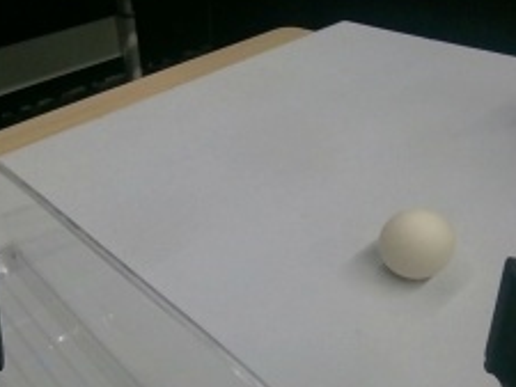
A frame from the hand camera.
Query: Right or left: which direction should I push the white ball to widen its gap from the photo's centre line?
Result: right
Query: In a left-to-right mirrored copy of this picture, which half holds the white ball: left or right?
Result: left
